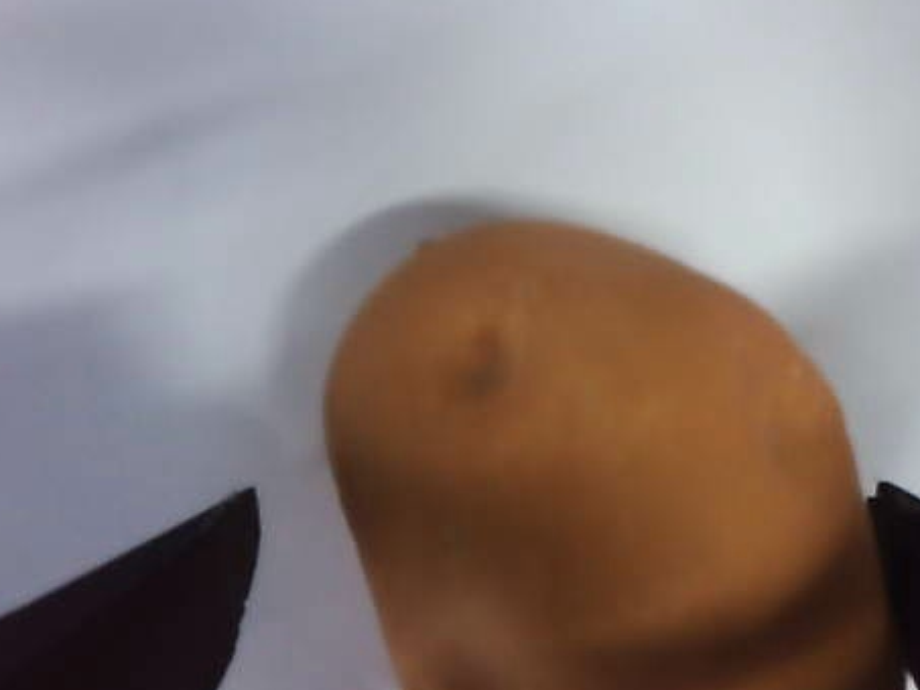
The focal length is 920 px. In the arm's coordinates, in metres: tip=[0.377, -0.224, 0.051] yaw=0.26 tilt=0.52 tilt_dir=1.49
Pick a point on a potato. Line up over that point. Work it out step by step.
Potato: at (604, 524)
Where the gripper would land: (567, 518)
Gap right in the image ≈ -0.002 m
Gap up in the image ≈ 0.001 m
Image right, in the arm's axes = (cos(yaw), sin(yaw)) = (cos(0.26), sin(0.26)) = (0.966, 0.257)
Image up, in the arm's axes = (-sin(yaw), cos(yaw)) = (-0.257, 0.966)
Move = gap right × image right + gap up × image up = -0.002 × (0.966, 0.257) + 0.001 × (-0.257, 0.966) = (-0.002, 0.000) m
New position = tip + move = (0.377, -0.224) + (-0.002, 0.000) = (0.375, -0.224) m
Distance to move = √((-0.002)² + 0.000²) = 0.002 m
Lined up already (within 0.02 m)? 0.002 < 0.02, so yes
